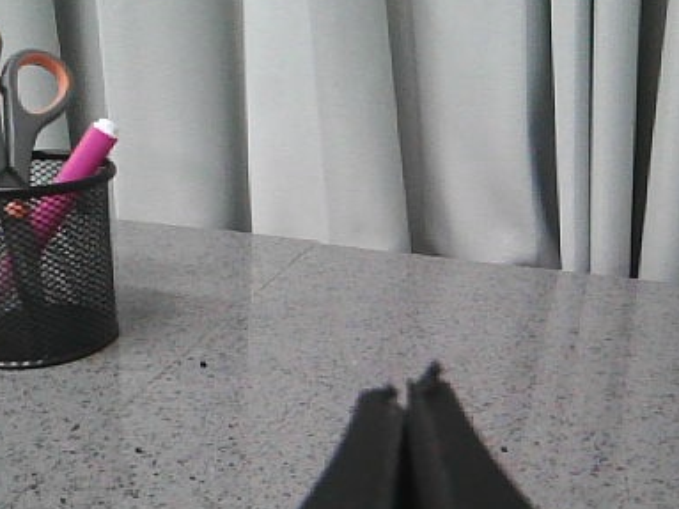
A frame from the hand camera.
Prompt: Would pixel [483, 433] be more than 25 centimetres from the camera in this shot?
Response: yes

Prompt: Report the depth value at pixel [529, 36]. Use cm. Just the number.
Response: 61.5

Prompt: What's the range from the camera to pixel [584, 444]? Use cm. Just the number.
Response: 39.6

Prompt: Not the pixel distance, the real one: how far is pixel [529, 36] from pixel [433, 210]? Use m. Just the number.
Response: 0.155

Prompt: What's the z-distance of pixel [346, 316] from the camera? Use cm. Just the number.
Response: 54.0

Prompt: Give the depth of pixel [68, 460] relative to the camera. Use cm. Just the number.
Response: 38.5

